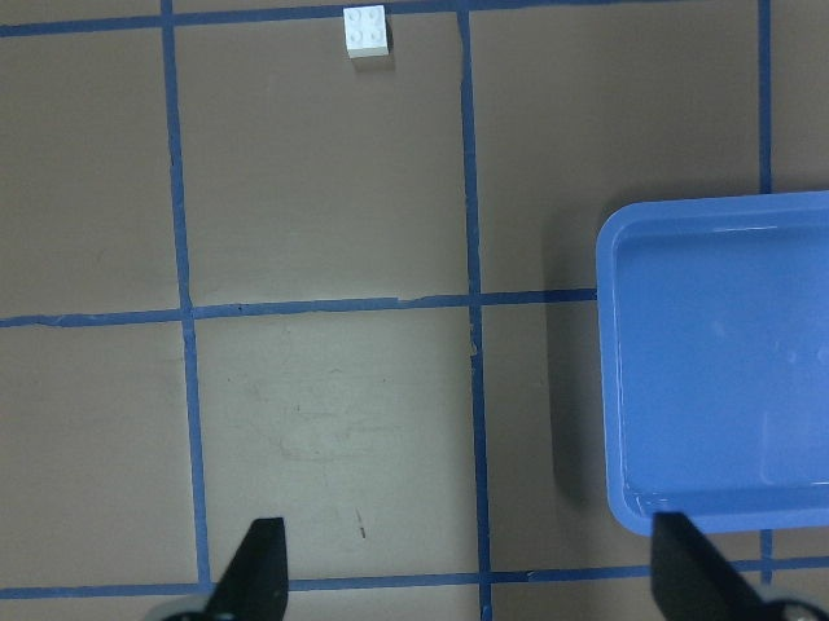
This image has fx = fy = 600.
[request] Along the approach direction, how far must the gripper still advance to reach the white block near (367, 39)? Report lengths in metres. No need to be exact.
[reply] ~0.34 m
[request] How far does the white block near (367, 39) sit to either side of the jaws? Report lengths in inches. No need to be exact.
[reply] left 2 in
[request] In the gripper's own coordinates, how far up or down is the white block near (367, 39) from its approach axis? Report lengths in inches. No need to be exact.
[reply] up 9 in
